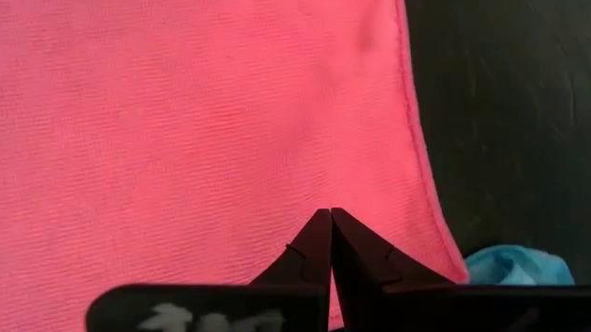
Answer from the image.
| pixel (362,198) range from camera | 140 millimetres |
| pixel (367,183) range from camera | 141 millimetres |
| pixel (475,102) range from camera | 150 millimetres |
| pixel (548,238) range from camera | 149 millimetres |
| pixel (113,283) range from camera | 126 millimetres |
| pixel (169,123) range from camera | 133 millimetres |
